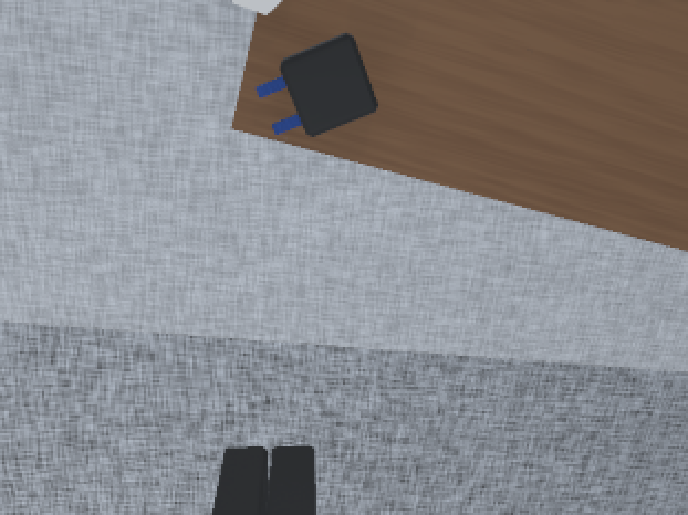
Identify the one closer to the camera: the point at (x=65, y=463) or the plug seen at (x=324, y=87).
the plug seen at (x=324, y=87)
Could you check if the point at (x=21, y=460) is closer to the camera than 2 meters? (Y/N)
Y
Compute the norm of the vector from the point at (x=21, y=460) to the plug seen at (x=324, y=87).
around 1.10 meters
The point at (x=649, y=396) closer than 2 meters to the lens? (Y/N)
Y
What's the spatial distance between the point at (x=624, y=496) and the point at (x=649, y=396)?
around 0.22 meters
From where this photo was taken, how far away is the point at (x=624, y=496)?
around 1.29 meters
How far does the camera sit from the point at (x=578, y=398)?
around 1.21 meters
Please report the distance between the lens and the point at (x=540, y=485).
around 1.27 meters
